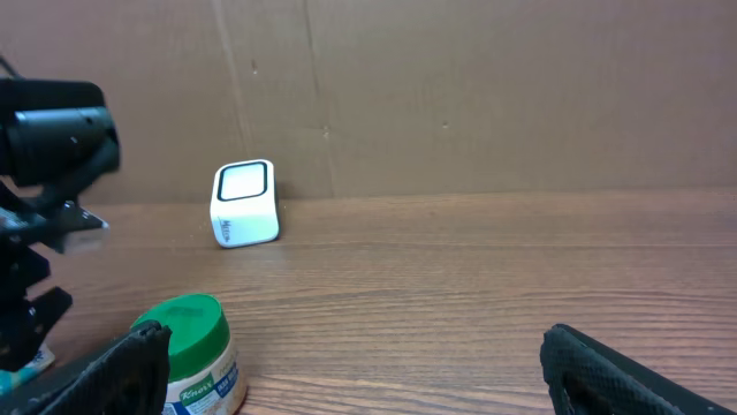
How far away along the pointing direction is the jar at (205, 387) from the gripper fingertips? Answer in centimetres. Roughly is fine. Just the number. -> 11
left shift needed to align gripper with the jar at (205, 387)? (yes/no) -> Yes.
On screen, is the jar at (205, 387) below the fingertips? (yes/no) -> Yes.
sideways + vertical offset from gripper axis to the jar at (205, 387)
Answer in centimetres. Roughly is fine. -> 11 to the left, then 15 down
